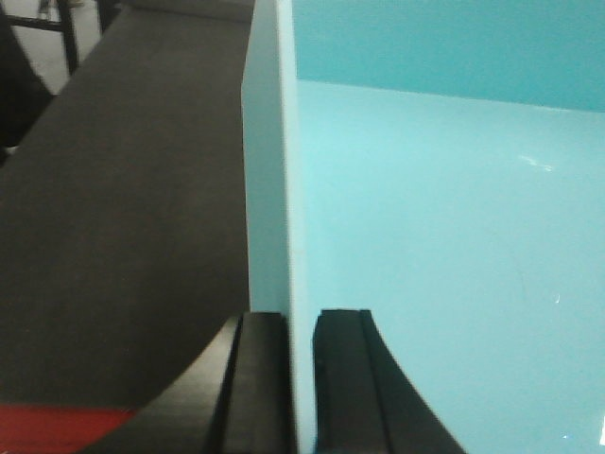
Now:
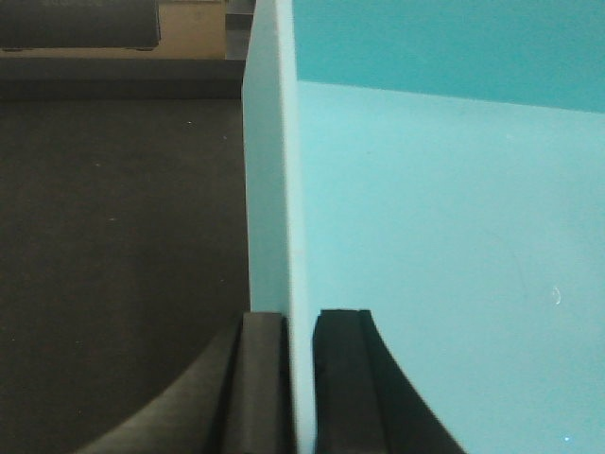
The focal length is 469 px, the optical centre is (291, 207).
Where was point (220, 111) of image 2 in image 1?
[222, 109]
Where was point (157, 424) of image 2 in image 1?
on the gripper
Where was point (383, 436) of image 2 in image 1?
on the gripper
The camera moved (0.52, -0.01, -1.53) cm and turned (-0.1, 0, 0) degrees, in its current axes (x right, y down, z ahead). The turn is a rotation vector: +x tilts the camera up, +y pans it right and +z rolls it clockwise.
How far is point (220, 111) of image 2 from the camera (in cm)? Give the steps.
In image 1: (222, 109)
Lens distortion: small
Without the rotation = (222, 109) rotated by (0.1, 0, 0) degrees = (222, 108)
Disparity in y = 108 - 111 = -3 px, too small to triangulate
Depth by eye ≈ 84.3 cm
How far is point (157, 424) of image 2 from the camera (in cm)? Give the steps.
In image 1: it moves with the camera, so can't triangulate
Depth by eye ≈ 7.4 cm
